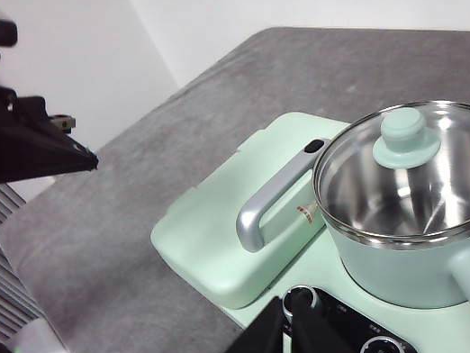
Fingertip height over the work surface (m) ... 0.260
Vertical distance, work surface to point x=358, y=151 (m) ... 0.151
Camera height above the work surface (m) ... 0.363
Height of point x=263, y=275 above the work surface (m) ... 0.073
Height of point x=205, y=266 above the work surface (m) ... 0.088
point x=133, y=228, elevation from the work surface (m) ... 0.000
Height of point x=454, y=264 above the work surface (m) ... 0.116
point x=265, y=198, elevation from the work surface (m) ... 0.123
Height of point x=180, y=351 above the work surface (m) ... 0.000
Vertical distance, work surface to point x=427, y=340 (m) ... 0.055
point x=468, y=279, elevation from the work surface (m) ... 0.115
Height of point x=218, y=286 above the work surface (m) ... 0.085
